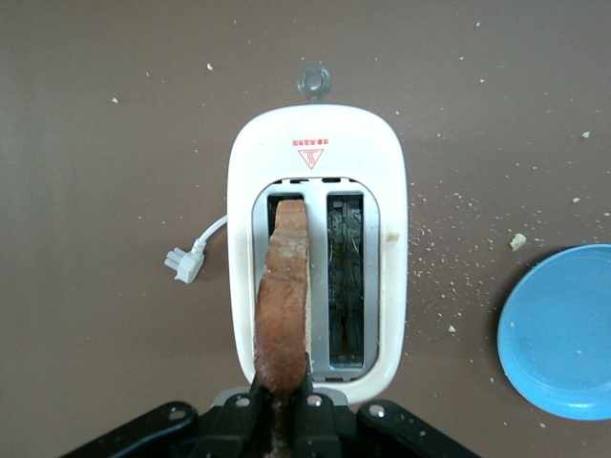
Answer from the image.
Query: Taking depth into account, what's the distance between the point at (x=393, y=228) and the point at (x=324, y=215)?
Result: about 4.9 centimeters
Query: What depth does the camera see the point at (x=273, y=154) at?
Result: about 25.0 centimeters
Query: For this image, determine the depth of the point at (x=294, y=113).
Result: about 24.9 centimeters
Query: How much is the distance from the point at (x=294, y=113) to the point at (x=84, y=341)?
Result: about 40.2 centimeters
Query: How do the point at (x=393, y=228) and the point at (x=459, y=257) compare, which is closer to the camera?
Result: the point at (x=393, y=228)
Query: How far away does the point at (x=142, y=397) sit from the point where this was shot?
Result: about 46.2 centimeters
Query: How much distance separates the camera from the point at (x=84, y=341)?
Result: about 45.6 centimeters
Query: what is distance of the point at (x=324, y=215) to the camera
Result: about 26.1 centimeters
